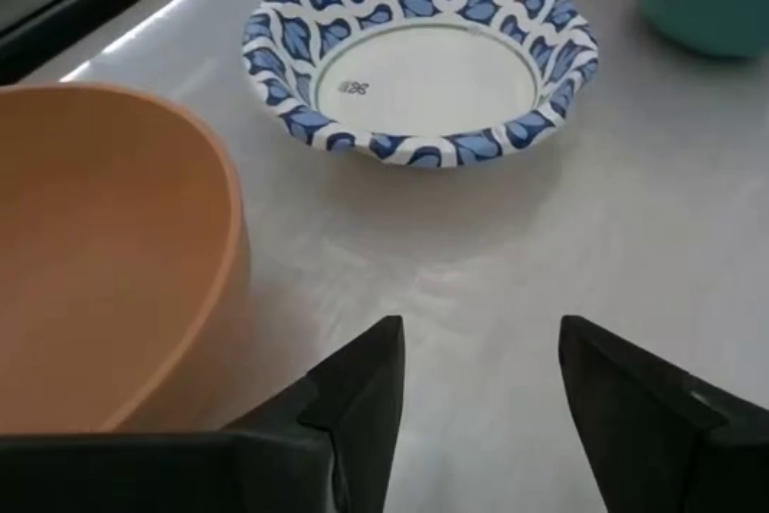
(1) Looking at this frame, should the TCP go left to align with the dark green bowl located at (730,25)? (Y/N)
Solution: N.
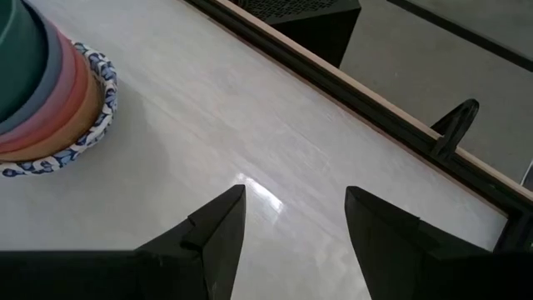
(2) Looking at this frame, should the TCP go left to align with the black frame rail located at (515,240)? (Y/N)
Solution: N.
